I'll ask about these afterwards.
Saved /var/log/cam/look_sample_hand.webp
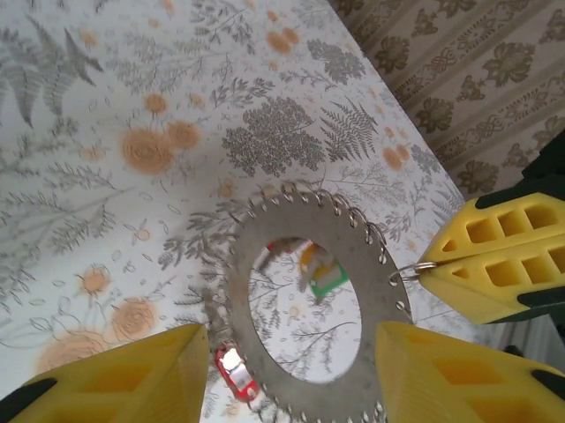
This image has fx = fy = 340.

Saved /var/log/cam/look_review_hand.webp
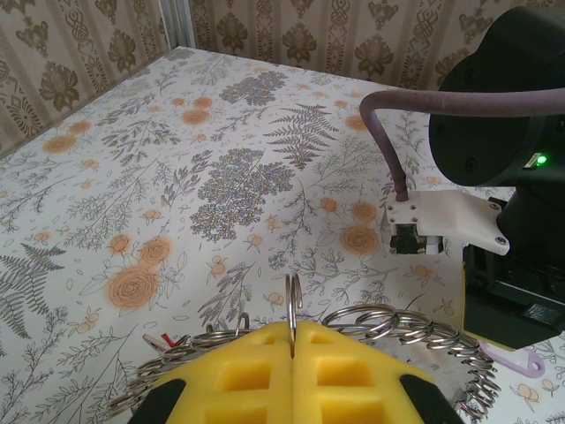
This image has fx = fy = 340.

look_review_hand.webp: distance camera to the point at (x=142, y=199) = 38.5 cm
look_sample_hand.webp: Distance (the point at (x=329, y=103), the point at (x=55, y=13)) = 32.9 cm
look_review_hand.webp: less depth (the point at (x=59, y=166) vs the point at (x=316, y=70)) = the point at (x=59, y=166)
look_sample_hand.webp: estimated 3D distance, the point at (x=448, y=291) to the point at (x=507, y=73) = 55.5 cm
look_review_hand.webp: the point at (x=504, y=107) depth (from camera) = 10.4 cm
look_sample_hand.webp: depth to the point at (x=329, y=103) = 49.4 cm
